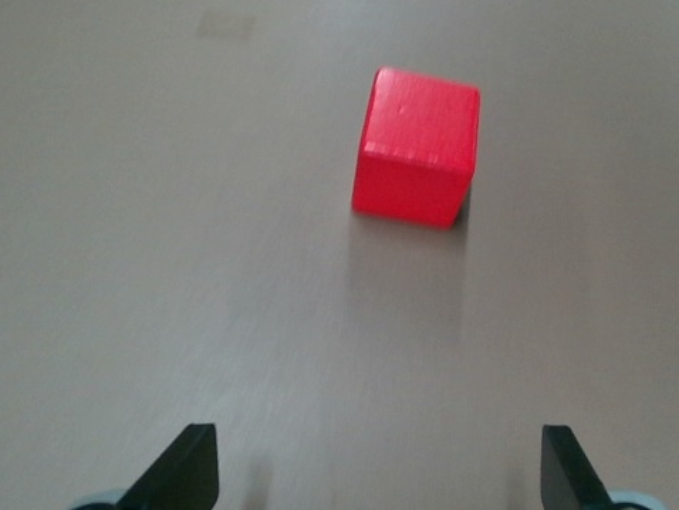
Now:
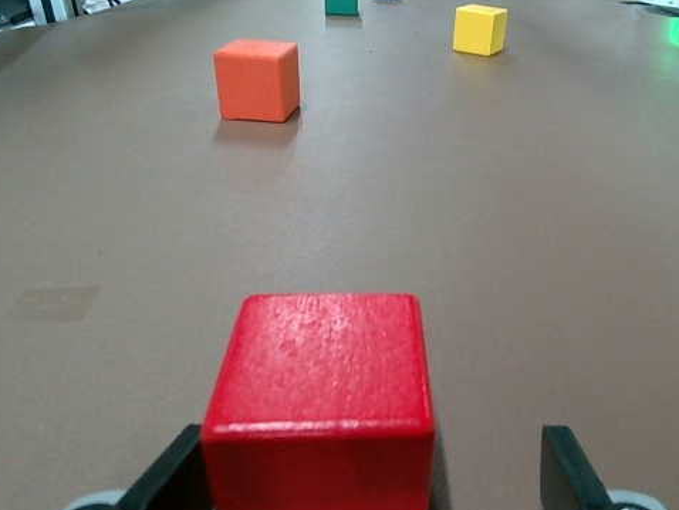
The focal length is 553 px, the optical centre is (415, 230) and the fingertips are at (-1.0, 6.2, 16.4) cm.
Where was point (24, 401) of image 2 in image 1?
[222, 103]
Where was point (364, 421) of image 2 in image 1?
[438, 161]
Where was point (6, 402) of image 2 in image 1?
[212, 102]
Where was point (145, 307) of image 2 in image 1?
[288, 44]
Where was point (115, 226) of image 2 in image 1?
out of view
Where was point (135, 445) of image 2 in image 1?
[295, 149]
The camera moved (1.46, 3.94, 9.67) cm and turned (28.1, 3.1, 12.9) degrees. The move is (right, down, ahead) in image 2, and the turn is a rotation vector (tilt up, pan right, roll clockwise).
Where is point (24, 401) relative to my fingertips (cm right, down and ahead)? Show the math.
In image 1: (222, 103)
Lens distortion: small
With the camera's turn undone = (222, 103) rotated by (-28.1, -3.1, -12.9) degrees = (188, 431)
Shift in x = 188 − 24 = 164 px
Pixels from centre = 188 − 415 = -227 px
Depth = (focal length × move right − pixels from centre × move ahead) ÷ shift = (553 × 1.46 − (-227) × 9.67) ÷ 164 = (807.38 − (-2195.09)) ÷ 164 = 3002.47 ÷ 164 = 18.3 cm
Right of the camera ≈ -13.1 cm
Down from the camera ≈ 5.8 cm
Offset = (right, down, depth) − fingertips = (-13.1, 5.8, 18.3) − (-1.0, 6.2, 16.4) = (-12.1, -0.4, 1.9) cm
Between the fingers? no
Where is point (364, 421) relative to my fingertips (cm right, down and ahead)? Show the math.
In image 1: (438, 161)
Lens distortion: small
With the camera's turn undone = (438, 161) rotated by (-28.1, -3.1, -12.9) degrees = (424, 439)
Shift in x = 424 − 364 = 60 px
Pixels from centre = 424 − 415 = 9 px
Depth = (focal length × move right − pixels from centre × move ahead) ÷ shift = (553 × 1.46 − 9 × 9.67) ÷ 60 = (807.38 − 87.03) ÷ 60 = 720.35 ÷ 60 = 12.0 cm
Right of the camera = (x − centre x) × depth ÷ focal length = (364 − 415) × 12.0 ÷ 553 = -1.1 cm
Down from the camera = (y − centre y) × depth ÷ focal length = (421 − 230) × 12.0 ÷ 553 = 4.1 cm
Offset = (right, down, depth) − fingertips = (-1.1, 4.1, 12.0) − (-1.0, 6.2, 16.4) = (-0.1, -2.1, -4.4) cm
Between the fingers? no
